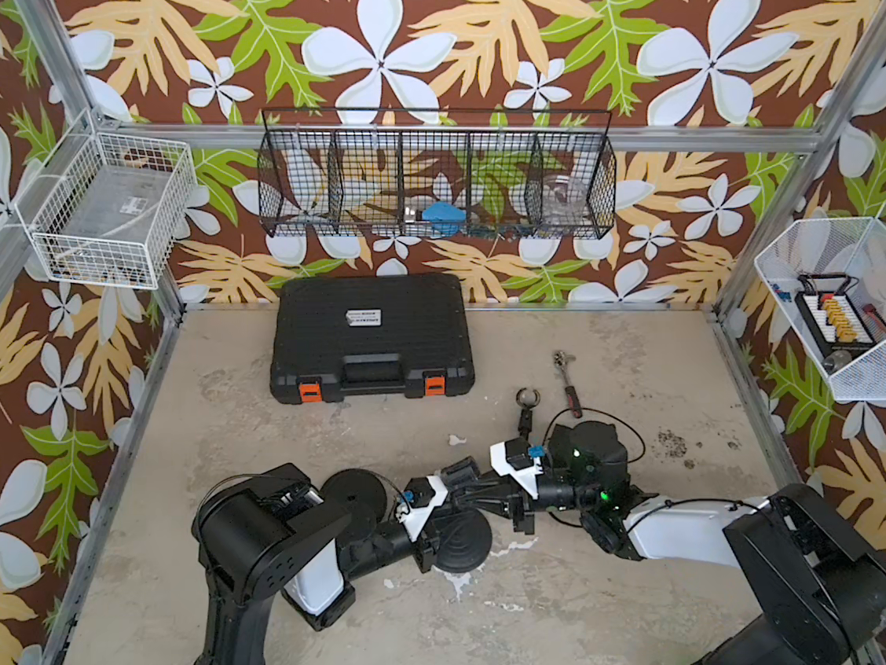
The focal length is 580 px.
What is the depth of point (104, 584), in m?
0.871
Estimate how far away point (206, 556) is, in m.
0.538
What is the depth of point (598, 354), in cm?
115.7
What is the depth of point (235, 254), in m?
1.169
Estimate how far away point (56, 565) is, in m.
0.874
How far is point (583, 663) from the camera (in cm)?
80.3
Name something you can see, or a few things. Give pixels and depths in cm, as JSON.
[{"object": "blue object in basket", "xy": [446, 218], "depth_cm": 96.5}, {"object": "black plastic tool case", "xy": [334, 336], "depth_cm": 108.7}]
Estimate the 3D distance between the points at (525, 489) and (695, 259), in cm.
72.4
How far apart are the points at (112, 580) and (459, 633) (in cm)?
53.0
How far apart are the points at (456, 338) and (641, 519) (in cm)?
51.6
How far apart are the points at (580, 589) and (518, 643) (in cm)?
12.7
